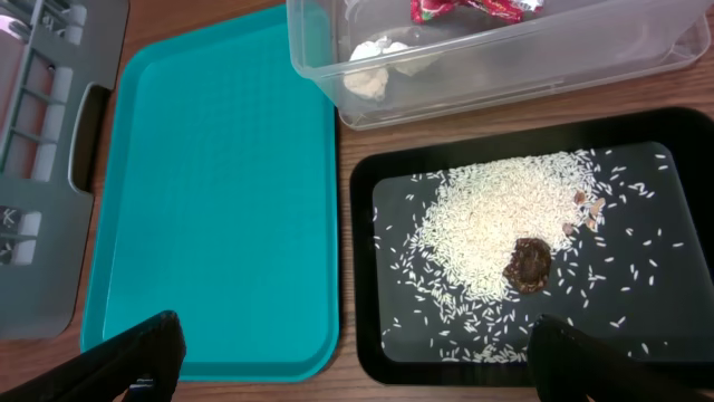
**Question:** Does the black tray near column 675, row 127 lie on the left-hand or right-hand side of the gripper?
1. left
2. right
**Answer:** 2

**Question:** How much up-down offset separates the black tray from the TCP's approach line in the tool frame?
**Answer:** 0.3 inches up.

**Question:** In gripper-forward terms, how far away is the black tray from the tips?
1. 7.8 inches
2. 3.9 inches
3. 1.9 inches
**Answer:** 1

